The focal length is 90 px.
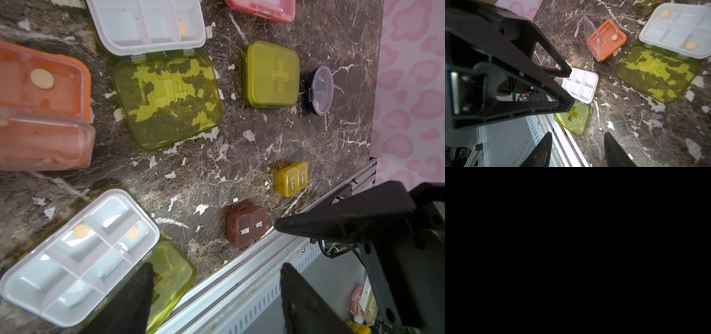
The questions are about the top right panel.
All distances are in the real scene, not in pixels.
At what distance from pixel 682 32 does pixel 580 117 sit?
0.744ft

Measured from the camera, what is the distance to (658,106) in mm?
154

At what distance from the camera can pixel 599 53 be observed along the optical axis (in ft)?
0.667

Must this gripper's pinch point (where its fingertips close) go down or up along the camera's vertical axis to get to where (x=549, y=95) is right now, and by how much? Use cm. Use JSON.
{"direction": "up", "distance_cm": 4.3}

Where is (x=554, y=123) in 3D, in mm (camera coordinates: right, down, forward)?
(-64, 105, 264)

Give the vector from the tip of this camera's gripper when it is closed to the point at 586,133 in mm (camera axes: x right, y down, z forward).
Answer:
(22, 53, 115)

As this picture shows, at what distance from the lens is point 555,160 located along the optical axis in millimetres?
237

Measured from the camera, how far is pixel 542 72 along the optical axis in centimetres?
6.7

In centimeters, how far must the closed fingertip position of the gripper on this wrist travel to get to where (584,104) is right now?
12.6

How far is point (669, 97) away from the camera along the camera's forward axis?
5.80 inches

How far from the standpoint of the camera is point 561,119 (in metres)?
0.252

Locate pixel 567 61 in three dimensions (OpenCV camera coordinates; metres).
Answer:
(-0.028, -0.060, 0.274)

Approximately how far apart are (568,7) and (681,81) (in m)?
0.342

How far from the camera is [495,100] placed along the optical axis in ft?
0.235

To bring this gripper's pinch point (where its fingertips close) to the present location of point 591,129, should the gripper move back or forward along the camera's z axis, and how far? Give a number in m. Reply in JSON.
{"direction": "forward", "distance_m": 0.111}

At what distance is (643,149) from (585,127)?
0.351ft

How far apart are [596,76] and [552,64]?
0.165 metres

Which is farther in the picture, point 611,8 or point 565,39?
point 565,39

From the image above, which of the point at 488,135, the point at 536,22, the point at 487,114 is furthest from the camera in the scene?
the point at 488,135

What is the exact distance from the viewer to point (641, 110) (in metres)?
0.165

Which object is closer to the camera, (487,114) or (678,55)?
(487,114)

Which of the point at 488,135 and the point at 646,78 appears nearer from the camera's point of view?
the point at 646,78

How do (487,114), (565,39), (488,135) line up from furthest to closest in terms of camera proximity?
(488,135), (565,39), (487,114)

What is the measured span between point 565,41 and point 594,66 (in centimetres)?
13.4

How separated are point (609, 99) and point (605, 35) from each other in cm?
13.4

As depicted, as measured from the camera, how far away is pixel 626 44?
0.194 metres

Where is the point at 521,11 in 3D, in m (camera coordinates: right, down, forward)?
(-0.269, -0.323, 0.449)
